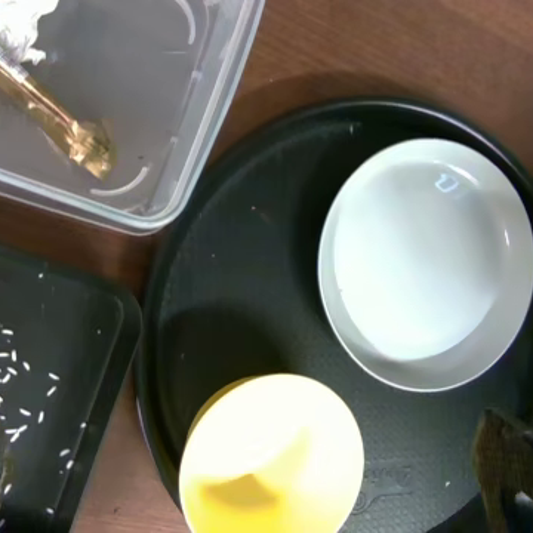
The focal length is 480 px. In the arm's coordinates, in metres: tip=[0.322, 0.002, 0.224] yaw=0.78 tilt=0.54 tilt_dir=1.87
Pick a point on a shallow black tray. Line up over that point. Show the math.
Shallow black tray: at (236, 320)
Going straight down, the gripper lands at: (151, 323)
Error right in the image ≈ 0.059 m
Error up in the image ≈ 0.000 m
Image right, in the arm's axes = (cos(yaw), sin(yaw)) = (cos(0.78), sin(0.78)) = (0.711, 0.703)
Image up, in the arm's axes = (-sin(yaw), cos(yaw)) = (-0.703, 0.711)
Move = error right × image right + error up × image up = 0.059 × (0.711, 0.703) + 0.000 × (-0.703, 0.711) = (0.042, 0.041) m
New position = tip + move = (0.322, 0.002) + (0.042, 0.041) = (0.364, 0.043) m
Distance to move = √(0.042² + 0.041²) = 0.059 m
Lined up already (within 0.02 m)? 0.059 ≥ 0.02, so no
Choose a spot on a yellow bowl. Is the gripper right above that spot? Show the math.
Yellow bowl: at (271, 458)
Going straight down, the gripper lands at: (151, 323)
Error right in the image ≈ 0.085 m
Error up in the image ≈ -0.098 m
Image right, in the arm's axes = (cos(yaw), sin(yaw)) = (cos(0.78), sin(0.78)) = (0.711, 0.703)
Image up, in the arm's axes = (-sin(yaw), cos(yaw)) = (-0.703, 0.711)
Move = error right × image right + error up × image up = 0.085 × (0.711, 0.703) + (-0.098) × (-0.703, 0.711) = (0.129, -0.010) m
New position = tip + move = (0.322, 0.002) + (0.129, -0.010) = (0.451, -0.008) m
Distance to move = √(0.129² + (-0.010)²) = 0.129 m
Lined up (within 0.02 m)? 0.129 ≥ 0.02, so no
